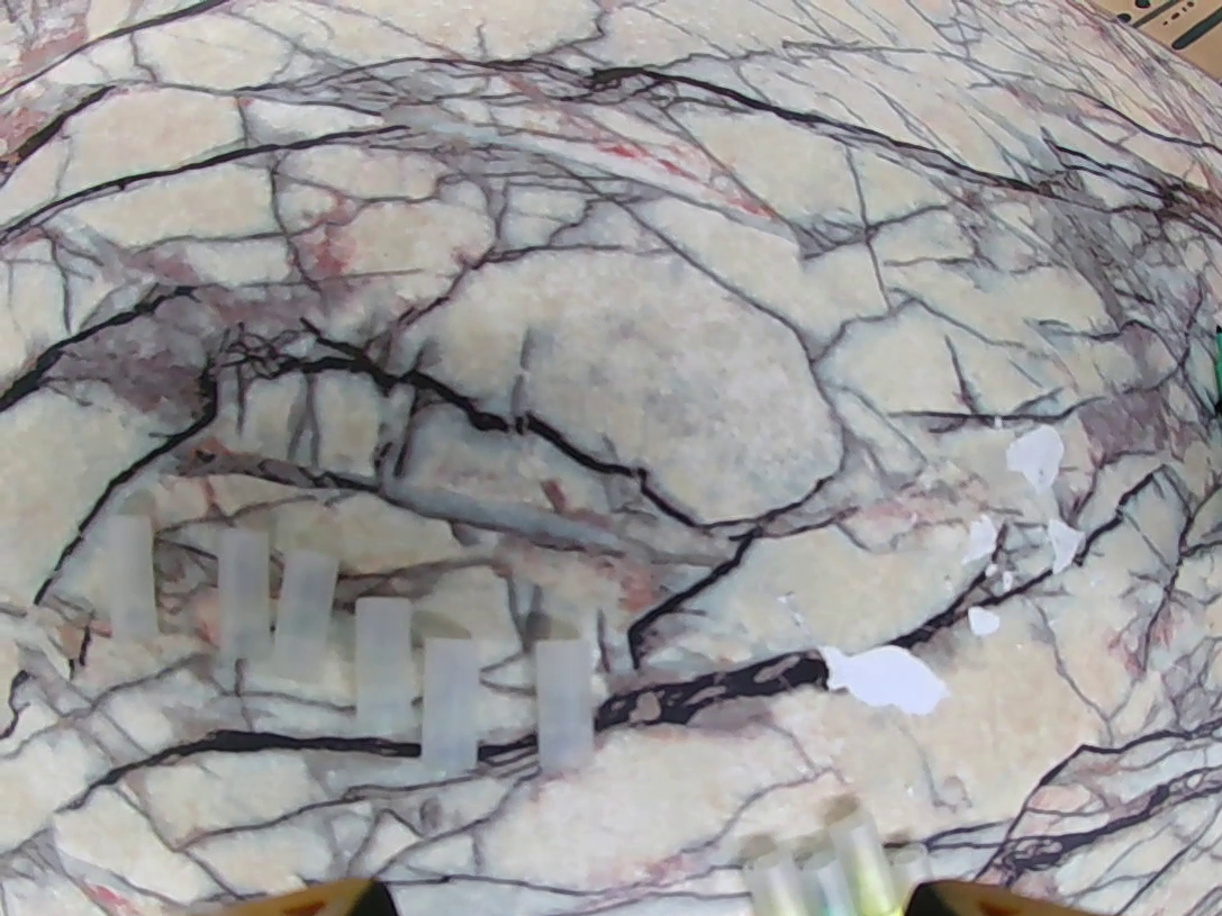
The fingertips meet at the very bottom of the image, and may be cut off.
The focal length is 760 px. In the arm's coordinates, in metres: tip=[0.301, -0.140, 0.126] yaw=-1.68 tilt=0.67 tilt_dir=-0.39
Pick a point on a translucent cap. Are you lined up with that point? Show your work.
Translucent cap: pixel (826, 889)
Going straight down, the gripper lands at: (526, 781)
Offset right in the picture ≈ 0.090 m
Offset up in the picture ≈ -0.038 m
Picture right, in the arm's axes = (cos(yaw), sin(yaw)) = (cos(-1.68), sin(-1.68)) = (-0.109, -0.994)
Picture up, in the arm's axes = (-sin(yaw), cos(yaw)) = (0.994, -0.109)
Move = offset right × picture right + offset up × picture up = 0.090 × (-0.109, -0.994) + (-0.038) × (0.994, -0.109) = (-0.048, -0.085) m
Goal = tip + move = (0.301, -0.140) + (-0.048, -0.085) = (0.253, -0.225) m
Length of the move = √((-0.048)² + (-0.085)²) = 0.098 m
Lined up (within 0.02 m)? 0.098 ≥ 0.02, so no
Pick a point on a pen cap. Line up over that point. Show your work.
Pen cap: pixel (771, 877)
Going straight down, the gripper lands at: (526, 781)
Offset right in the picture ≈ 0.072 m
Offset up in the picture ≈ -0.032 m
Picture right, in the arm's axes = (cos(yaw), sin(yaw)) = (cos(-1.68), sin(-1.68)) = (-0.109, -0.994)
Picture up, in the arm's axes = (-sin(yaw), cos(yaw)) = (0.994, -0.109)
Move = offset right × picture right + offset up × picture up = 0.072 × (-0.109, -0.994) + (-0.032) × (0.994, -0.109) = (-0.040, -0.068) m
Goal = tip + move = (0.301, -0.140) + (-0.040, -0.068) = (0.261, -0.208) m
Length of the move = √((-0.040)² + (-0.068)²) = 0.079 m
Already lined up (within 0.02 m)? 0.079 ≥ 0.02, so no
